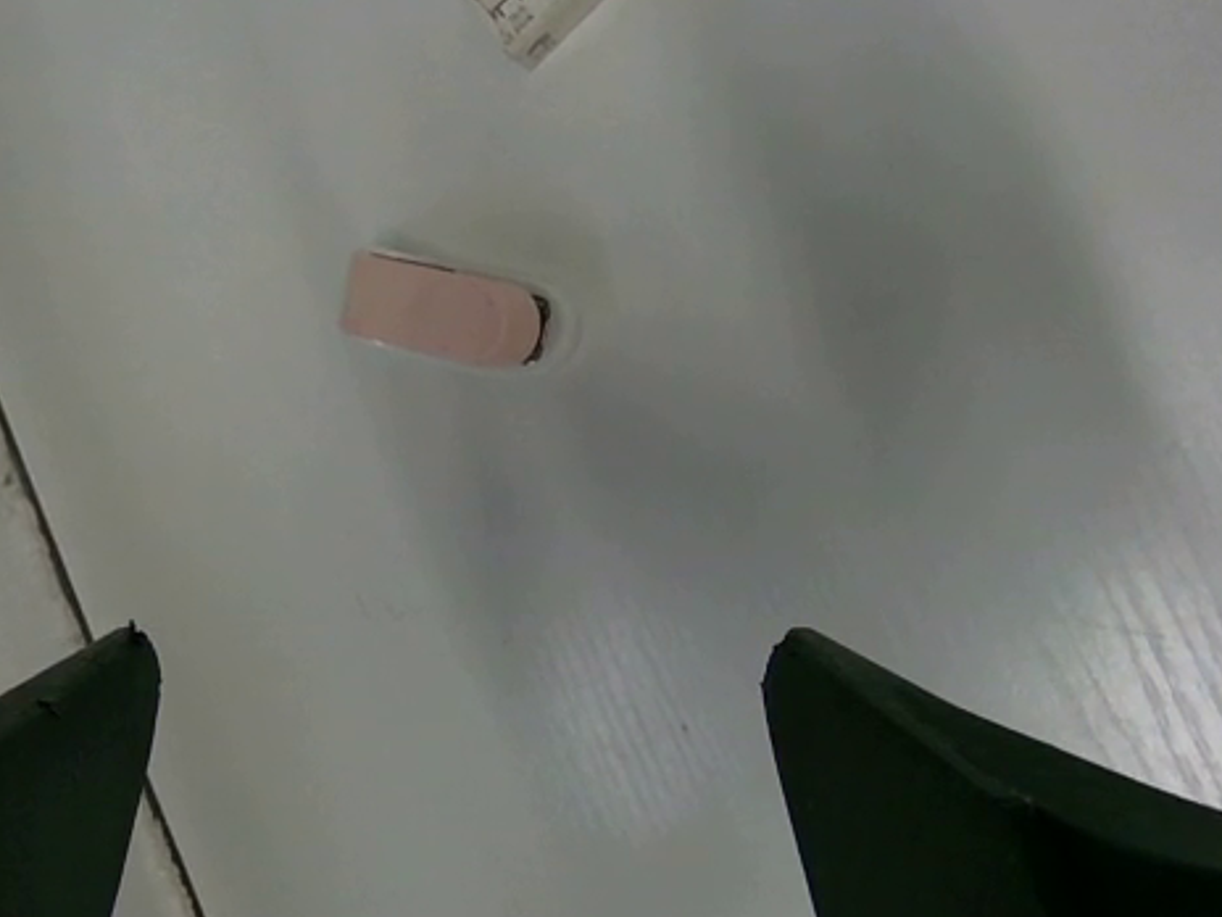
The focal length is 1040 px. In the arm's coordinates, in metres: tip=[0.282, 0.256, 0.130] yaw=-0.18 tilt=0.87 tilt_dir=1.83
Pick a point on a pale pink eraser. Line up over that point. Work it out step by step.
Pale pink eraser: pixel (464, 317)
Where the gripper would land: (707, 538)
Offset right in the image ≈ -0.053 m
Offset up in the image ≈ 0.057 m
Image right, in the arm's axes = (cos(yaw), sin(yaw)) = (cos(-0.18), sin(-0.18)) = (0.984, -0.179)
Image up, in the arm's axes = (-sin(yaw), cos(yaw)) = (0.179, 0.984)
Move = offset right × image right + offset up × image up = -0.053 × (0.984, -0.179) + 0.057 × (0.179, 0.984) = (-0.042, 0.066) m
Goal = tip + move = (0.282, 0.256) + (-0.042, 0.066) = (0.240, 0.322) m
Length of the move = √((-0.042)² + 0.066²) = 0.078 m
Lined up already (within 0.02 m)? 0.078 ≥ 0.02, so no
